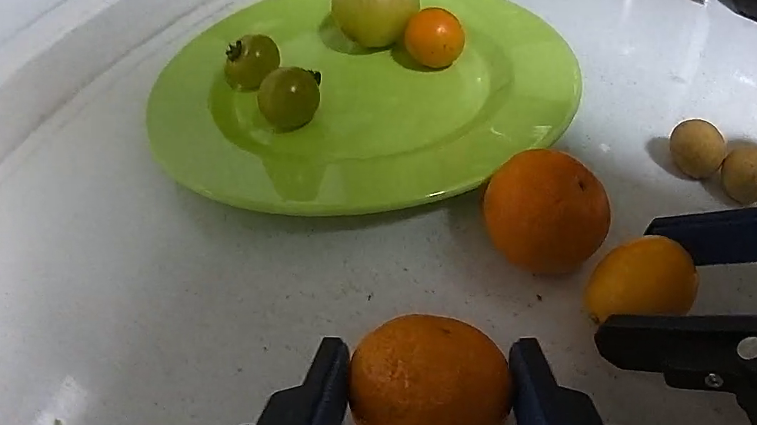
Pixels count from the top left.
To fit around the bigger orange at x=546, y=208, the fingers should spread 4 cm.
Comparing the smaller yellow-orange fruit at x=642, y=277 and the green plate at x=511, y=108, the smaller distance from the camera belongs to the smaller yellow-orange fruit.
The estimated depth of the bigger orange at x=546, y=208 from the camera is 14 cm.
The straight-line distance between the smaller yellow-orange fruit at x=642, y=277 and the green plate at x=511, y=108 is 11 cm.
